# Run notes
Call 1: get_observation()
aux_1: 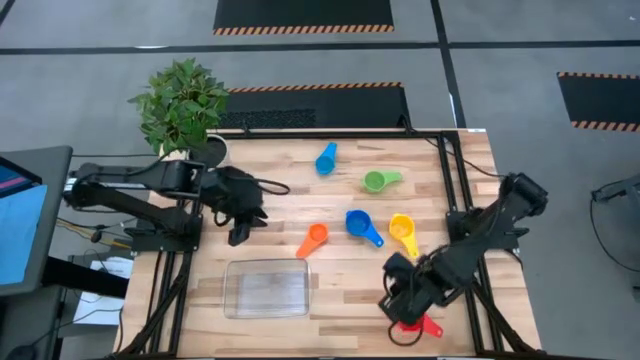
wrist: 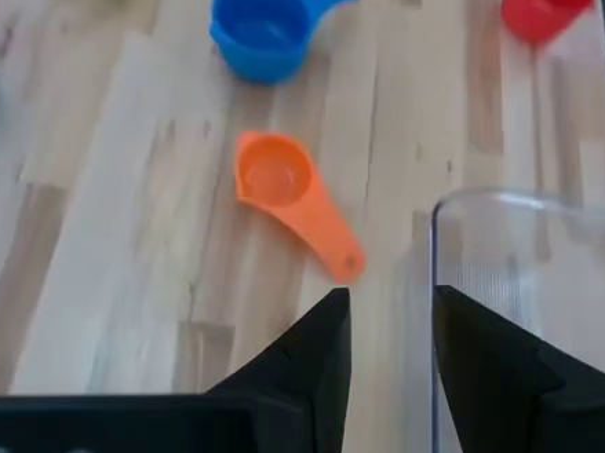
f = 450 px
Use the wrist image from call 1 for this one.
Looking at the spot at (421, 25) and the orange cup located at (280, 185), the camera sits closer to the orange cup located at (280, 185).
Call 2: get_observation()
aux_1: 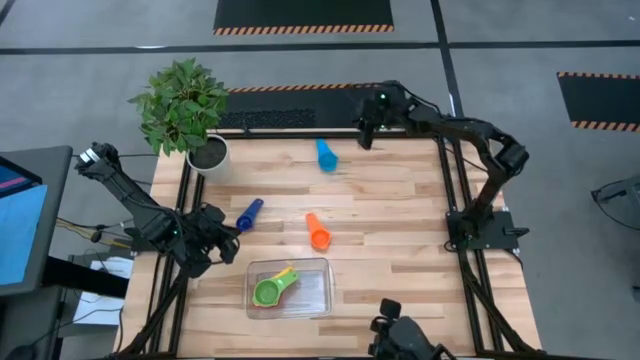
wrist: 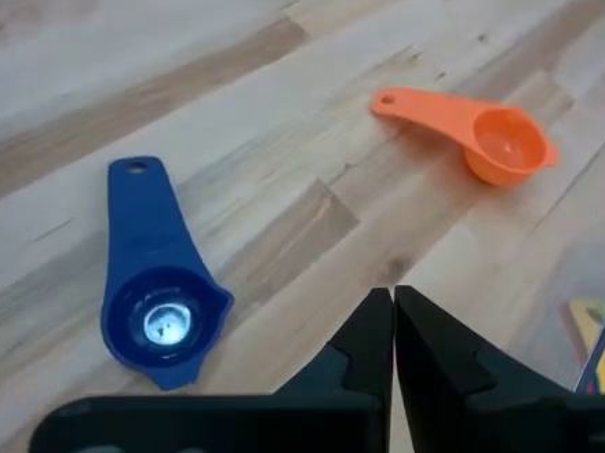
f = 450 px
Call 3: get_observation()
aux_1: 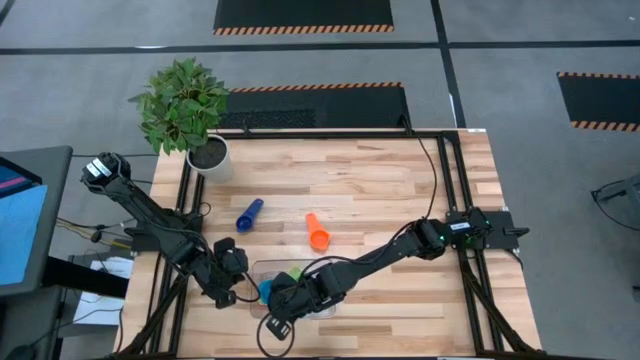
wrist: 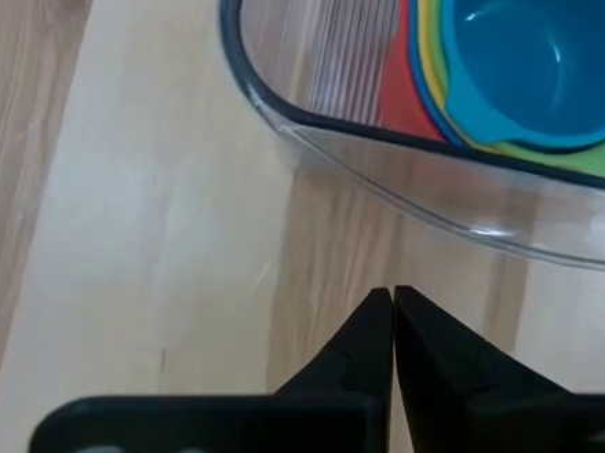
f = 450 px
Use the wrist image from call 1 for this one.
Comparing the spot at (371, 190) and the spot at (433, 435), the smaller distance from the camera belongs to the spot at (433, 435).
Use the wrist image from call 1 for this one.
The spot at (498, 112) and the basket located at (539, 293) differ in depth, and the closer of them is the basket located at (539, 293).
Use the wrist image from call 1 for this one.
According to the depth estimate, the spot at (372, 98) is 0.409 meters from the camera.
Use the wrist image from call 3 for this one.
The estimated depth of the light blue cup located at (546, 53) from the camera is 0.139 meters.
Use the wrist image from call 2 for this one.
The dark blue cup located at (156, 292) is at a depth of 0.232 meters.
